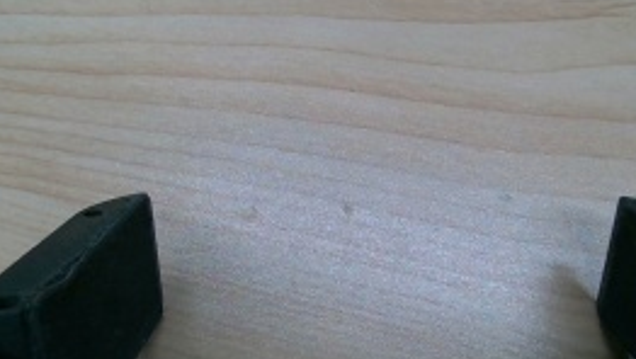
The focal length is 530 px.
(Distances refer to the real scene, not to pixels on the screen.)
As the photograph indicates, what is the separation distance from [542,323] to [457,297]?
0.054 ft

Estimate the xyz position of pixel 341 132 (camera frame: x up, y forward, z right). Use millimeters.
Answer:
(10, 118, 5)

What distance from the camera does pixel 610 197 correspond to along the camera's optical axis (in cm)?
10.9

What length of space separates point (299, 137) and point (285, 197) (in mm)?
15

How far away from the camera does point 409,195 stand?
4.34 inches

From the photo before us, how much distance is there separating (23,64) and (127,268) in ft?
0.26

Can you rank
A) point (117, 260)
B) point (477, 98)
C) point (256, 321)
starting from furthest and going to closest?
1. point (477, 98)
2. point (256, 321)
3. point (117, 260)

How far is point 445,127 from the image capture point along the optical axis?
0.388ft

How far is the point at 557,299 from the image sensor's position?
0.10 metres

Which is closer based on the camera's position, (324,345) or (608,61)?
(324,345)

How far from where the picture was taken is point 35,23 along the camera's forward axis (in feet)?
0.45

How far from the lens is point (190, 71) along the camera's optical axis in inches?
5.04

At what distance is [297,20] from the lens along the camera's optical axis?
5.33 inches

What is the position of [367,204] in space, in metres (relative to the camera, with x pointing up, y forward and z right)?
(-0.005, 0.109, 0.010)

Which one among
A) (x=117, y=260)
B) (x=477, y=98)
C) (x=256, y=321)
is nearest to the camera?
(x=117, y=260)

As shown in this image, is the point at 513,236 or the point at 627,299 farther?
the point at 513,236

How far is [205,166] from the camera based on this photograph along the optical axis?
11.5cm

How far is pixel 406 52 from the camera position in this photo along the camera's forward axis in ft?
0.42

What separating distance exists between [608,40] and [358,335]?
3.82 inches

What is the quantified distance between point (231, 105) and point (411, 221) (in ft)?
0.16

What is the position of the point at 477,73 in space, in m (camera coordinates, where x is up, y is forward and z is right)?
(0.025, 0.126, 0.038)

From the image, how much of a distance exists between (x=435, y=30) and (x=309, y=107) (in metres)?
0.04

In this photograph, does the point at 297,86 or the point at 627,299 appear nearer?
the point at 627,299
